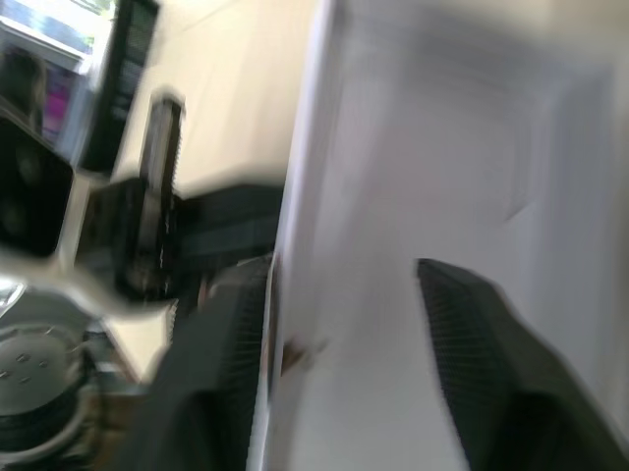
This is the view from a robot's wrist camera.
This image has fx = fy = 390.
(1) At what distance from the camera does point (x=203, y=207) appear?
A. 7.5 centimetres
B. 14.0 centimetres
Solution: B.
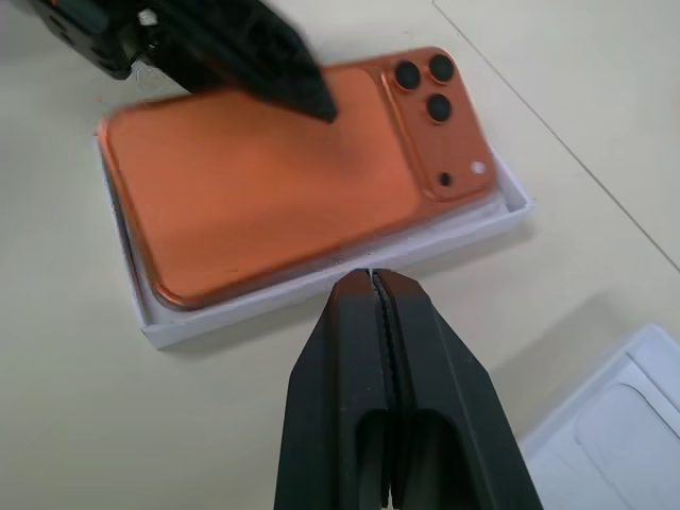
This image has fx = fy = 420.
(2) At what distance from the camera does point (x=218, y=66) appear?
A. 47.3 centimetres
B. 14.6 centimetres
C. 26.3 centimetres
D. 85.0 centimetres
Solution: B.
